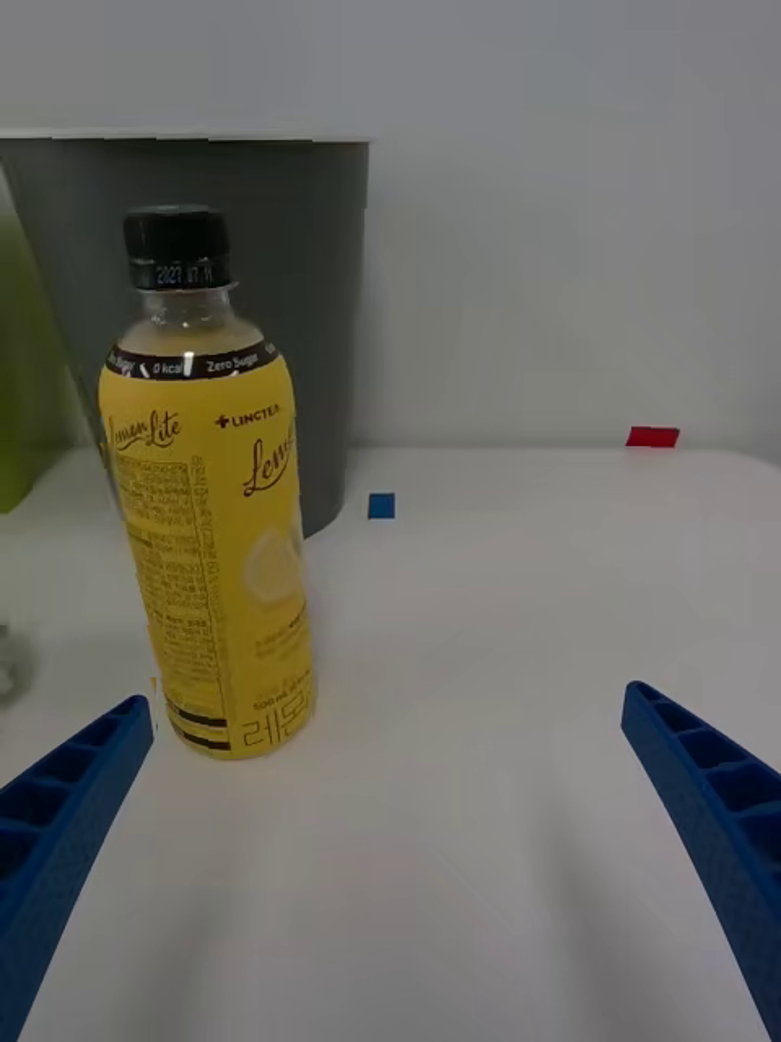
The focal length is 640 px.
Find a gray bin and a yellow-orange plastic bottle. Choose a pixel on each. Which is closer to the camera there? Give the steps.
Gray bin: at (293, 245), depth ≈ 31.4 cm
Yellow-orange plastic bottle: at (210, 505), depth ≈ 20.4 cm
Depths: 20.4 < 31.4
Closer: yellow-orange plastic bottle
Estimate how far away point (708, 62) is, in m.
0.407
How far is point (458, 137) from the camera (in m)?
0.422
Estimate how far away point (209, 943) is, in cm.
20.6
